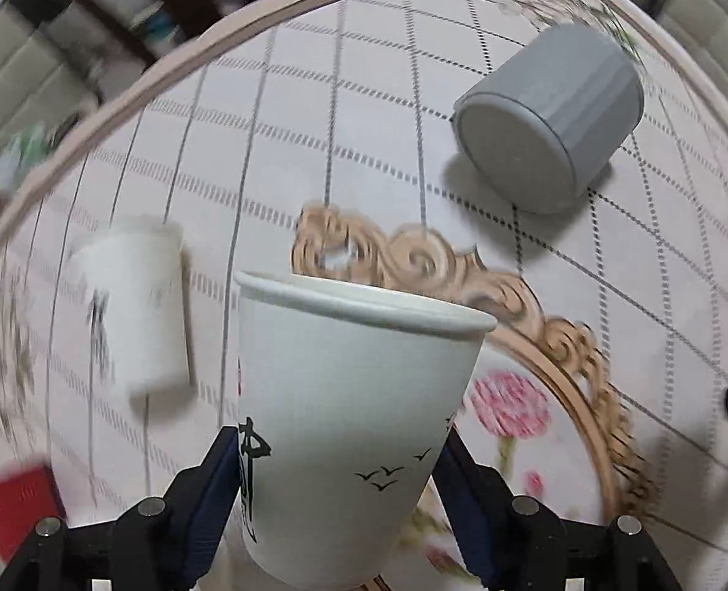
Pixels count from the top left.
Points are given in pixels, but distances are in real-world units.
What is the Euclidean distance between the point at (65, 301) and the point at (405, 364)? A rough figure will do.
About 29 cm.
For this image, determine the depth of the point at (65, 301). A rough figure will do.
About 23 cm.
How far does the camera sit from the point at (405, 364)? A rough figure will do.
About 7 cm.
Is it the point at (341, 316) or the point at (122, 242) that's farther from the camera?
The point at (122, 242).
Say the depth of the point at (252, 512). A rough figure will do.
About 9 cm.
